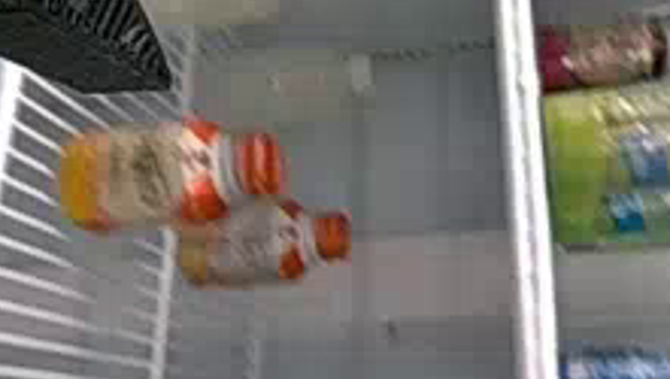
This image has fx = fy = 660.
**Question:** distance from camera to the point at (310, 280)?
Options: 1.27 m | 0.66 m | 2.44 m
**Answer:** 0.66 m

**Question:** Check whether the distance from the camera to the point at (613, 77) is below 1 m.
Options: Yes | No
**Answer:** Yes

**Question:** Estimate the distance that separates the point at (565, 43) and the point at (259, 231).
Options: 0.07 m | 0.28 m | 0.14 m | 0.03 m
**Answer:** 0.28 m

**Question:** Please compare the point at (510, 40) and the point at (286, 68) and say which is nearer to the camera.
Options: the point at (286, 68) | the point at (510, 40)
**Answer:** the point at (510, 40)

**Question:** Farther one, the point at (259, 231) or the point at (316, 177)?
Options: the point at (316, 177) | the point at (259, 231)
**Answer:** the point at (316, 177)

**Question:** how far is it the point at (310, 280) to the point at (510, 40)
Options: 0.41 m | 0.27 m
**Answer:** 0.41 m

**Question:** What distance is the point at (565, 43) from the camera at?
Options: 0.50 m | 0.34 m | 0.23 m
**Answer:** 0.50 m

